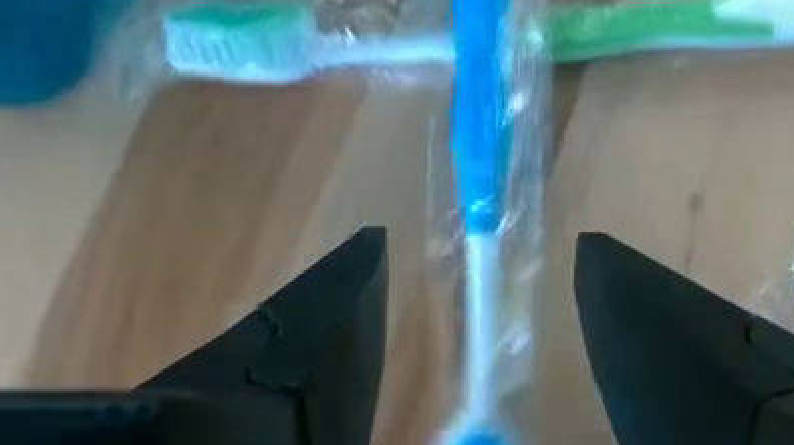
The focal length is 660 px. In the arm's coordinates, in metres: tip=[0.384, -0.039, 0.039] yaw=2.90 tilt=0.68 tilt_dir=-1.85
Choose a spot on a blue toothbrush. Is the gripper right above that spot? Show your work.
Blue toothbrush: pixel (476, 129)
Going straight down, the gripper lands at: (467, 287)
Error right in the image: about 0.002 m
Error up in the image: about 0.030 m
Image right, in the arm's axes = (cos(yaw), sin(yaw)) = (cos(2.90), sin(2.90)) = (-0.971, 0.239)
Image up, in the arm's axes = (-sin(yaw), cos(yaw)) = (-0.239, -0.971)
Move = error right * image right + error up * image up = 0.002 * (-0.971, 0.239) + 0.030 * (-0.239, -0.971) = (-0.009, -0.029) m
Target = tip + move = (0.384, -0.039) + (-0.009, -0.029) = (0.375, -0.068) m
Distance to move = sqrt((-0.009)^2 + (-0.029)^2) = 0.030 m
Lined up (within 0.02 m)? 0.030 >= 0.02, so no
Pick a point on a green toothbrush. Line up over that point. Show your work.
Green toothbrush: pixel (720, 19)
Going straight down, the gripper lands at: (467, 287)
Error right in the image: about 0.055 m
Error up in the image: about 0.056 m
Image right, in the arm's axes = (cos(yaw), sin(yaw)) = (cos(2.90), sin(2.90)) = (-0.971, 0.239)
Image up, in the arm's axes = (-sin(yaw), cos(yaw)) = (-0.239, -0.971)
Move = error right * image right + error up * image up = 0.055 * (-0.971, 0.239) + 0.056 * (-0.239, -0.971) = (-0.067, -0.041) m
Target = tip + move = (0.384, -0.039) + (-0.067, -0.041) = (0.317, -0.080) m
Distance to move = sqrt((-0.067)^2 + (-0.041)^2) = 0.079 m
Lined up before the move (within 0.02 m)? 0.079 >= 0.02, so no
